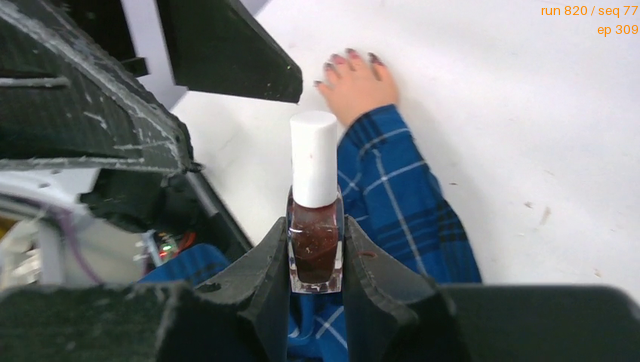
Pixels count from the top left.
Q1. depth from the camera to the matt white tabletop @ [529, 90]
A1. about 0.337 metres

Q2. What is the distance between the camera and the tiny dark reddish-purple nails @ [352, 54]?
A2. about 0.447 metres

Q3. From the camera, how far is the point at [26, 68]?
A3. about 0.083 metres

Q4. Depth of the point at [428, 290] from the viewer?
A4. about 0.067 metres

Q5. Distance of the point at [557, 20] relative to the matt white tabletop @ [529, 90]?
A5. about 0.094 metres

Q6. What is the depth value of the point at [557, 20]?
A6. about 0.354 metres

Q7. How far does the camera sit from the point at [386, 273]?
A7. about 0.083 metres

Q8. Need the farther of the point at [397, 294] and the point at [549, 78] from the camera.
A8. the point at [549, 78]

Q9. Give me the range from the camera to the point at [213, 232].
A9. about 0.461 metres

